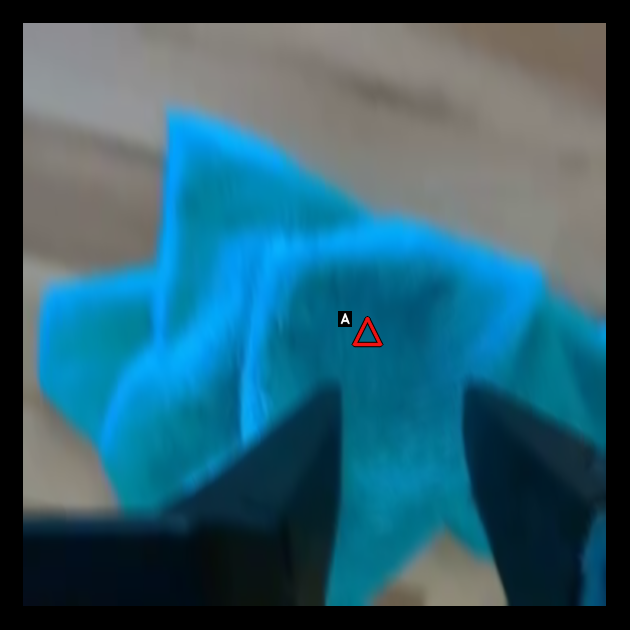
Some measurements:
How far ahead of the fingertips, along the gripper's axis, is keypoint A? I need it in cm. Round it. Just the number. 2
